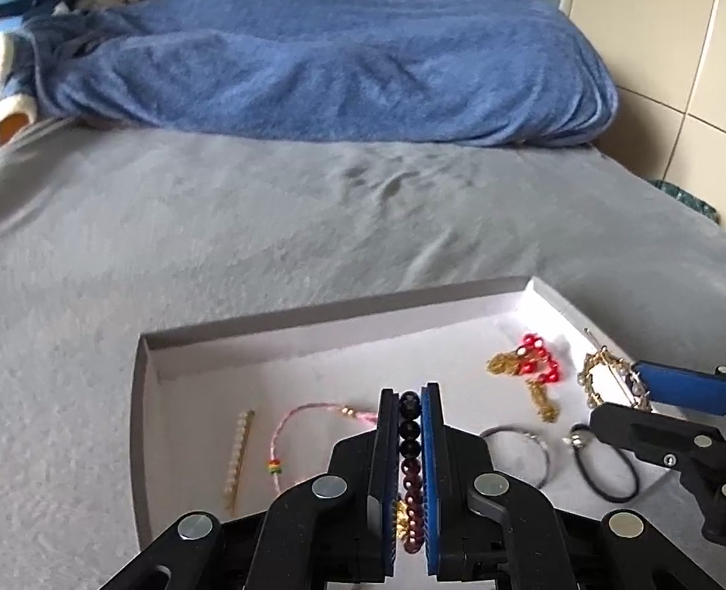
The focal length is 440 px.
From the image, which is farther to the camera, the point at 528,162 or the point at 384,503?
the point at 528,162

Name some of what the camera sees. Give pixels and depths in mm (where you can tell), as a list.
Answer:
- pearl clip (238, 457): 212 mm
- blue blanket (342, 55): 763 mm
- dark red beaded bracelet (410, 464)
- black hair tie (610, 471)
- gold ring-shaped hair clip (600, 372)
- shallow white tray (335, 323): 281 mm

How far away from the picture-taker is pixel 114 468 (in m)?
0.20

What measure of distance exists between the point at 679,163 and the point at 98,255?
1.61m

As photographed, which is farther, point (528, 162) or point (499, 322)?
point (528, 162)

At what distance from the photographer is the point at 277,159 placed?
62.7cm

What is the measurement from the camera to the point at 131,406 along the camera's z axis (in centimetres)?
18.9

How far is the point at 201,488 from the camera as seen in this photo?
19.4 centimetres

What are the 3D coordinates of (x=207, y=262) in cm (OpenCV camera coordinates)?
(-13.9, -2.9, 36.9)

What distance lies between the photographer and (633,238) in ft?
1.73

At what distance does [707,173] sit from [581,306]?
1.21 metres

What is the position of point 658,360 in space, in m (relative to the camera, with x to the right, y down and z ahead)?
(0.254, 0.058, 0.311)

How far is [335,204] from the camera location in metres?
0.49

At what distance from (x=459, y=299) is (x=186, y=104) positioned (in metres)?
0.67

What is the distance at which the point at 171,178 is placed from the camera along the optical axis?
1.691 ft

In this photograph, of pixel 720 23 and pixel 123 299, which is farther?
pixel 720 23

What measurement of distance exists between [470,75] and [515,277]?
2.195 feet

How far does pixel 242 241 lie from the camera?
39.9 centimetres
